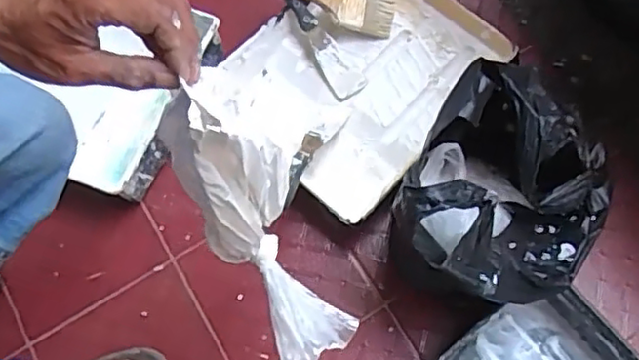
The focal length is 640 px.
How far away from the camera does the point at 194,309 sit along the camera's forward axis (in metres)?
0.844

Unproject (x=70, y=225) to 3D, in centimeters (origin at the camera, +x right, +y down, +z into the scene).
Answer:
(-33.6, 6.2, 90.0)

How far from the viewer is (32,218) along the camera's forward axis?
63.7cm

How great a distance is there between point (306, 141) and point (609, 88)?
44.4cm

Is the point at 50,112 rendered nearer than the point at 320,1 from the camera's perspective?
Yes

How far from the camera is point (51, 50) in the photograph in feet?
1.164

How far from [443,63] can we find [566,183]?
0.284 metres

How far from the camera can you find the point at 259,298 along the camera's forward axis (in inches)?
32.56

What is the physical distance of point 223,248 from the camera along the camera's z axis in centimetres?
58.1

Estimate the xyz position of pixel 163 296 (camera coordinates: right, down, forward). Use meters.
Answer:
(-0.203, 0.152, 0.859)

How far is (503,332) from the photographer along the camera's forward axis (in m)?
0.784

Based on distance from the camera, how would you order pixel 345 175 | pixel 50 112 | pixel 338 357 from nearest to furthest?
pixel 50 112
pixel 338 357
pixel 345 175

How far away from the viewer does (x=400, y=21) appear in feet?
2.999

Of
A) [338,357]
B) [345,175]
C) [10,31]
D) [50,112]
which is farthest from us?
[345,175]

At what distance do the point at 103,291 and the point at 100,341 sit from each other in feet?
0.217

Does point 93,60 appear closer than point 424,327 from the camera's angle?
Yes

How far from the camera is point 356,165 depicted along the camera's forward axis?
0.880 metres

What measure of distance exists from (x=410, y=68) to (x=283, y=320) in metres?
0.458

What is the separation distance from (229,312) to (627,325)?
0.507 m

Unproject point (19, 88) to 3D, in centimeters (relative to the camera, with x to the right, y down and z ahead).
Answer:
(-27.0, -8.3, 60.0)

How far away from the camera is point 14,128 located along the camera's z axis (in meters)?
0.568

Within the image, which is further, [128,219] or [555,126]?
[128,219]

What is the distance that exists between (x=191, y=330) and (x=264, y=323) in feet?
0.320
